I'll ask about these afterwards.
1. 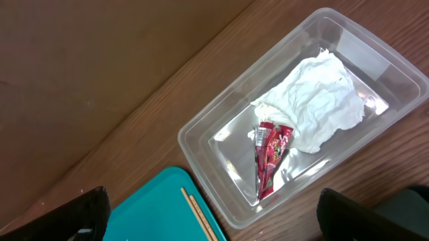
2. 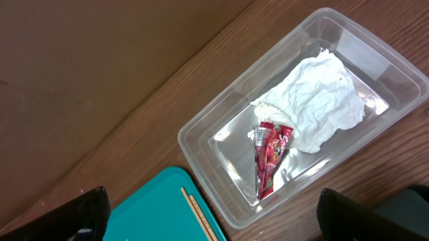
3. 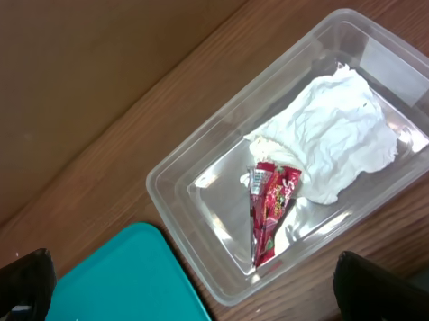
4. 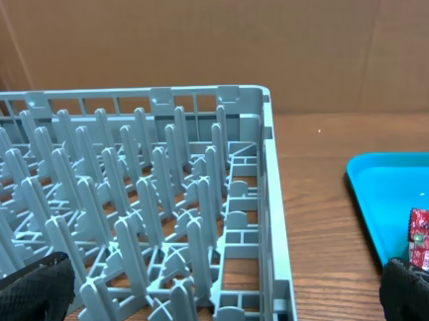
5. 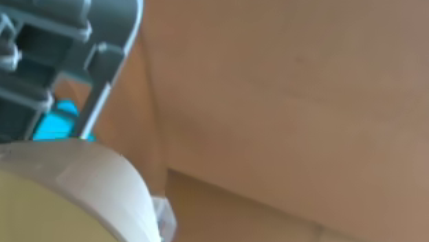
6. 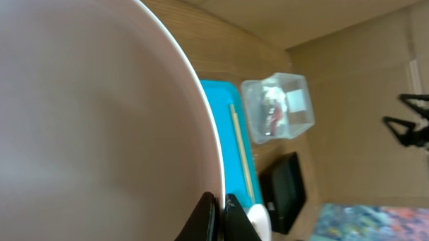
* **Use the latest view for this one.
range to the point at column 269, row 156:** 0.734 meters
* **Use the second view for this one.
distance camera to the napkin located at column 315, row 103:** 0.370 meters
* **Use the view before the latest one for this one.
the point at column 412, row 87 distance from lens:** 0.566 meters
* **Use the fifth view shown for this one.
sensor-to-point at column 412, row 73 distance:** 0.541 meters
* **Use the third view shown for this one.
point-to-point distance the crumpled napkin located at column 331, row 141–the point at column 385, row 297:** 0.331 meters
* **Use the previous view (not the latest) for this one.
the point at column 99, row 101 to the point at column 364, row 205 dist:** 0.862 meters
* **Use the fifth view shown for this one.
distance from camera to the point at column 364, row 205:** 1.040 meters
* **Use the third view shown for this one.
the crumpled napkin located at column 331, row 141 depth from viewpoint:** 0.382 meters
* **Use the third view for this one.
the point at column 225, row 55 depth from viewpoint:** 0.494 meters
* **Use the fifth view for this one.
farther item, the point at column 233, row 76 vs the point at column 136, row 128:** The point at column 136, row 128
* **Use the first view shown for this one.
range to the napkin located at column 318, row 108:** 0.367 meters
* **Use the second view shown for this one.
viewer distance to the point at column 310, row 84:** 0.384 meters
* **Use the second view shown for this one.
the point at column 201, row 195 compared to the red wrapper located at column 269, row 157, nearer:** The red wrapper located at column 269, row 157
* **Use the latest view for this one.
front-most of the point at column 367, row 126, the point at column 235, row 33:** The point at column 235, row 33
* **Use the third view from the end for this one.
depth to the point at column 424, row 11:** 0.490 meters
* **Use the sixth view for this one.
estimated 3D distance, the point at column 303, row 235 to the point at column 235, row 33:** 0.769 meters
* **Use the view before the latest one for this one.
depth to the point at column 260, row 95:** 0.725 meters
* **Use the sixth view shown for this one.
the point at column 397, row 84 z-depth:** 0.945 meters
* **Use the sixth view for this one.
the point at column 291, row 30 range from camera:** 0.847 meters
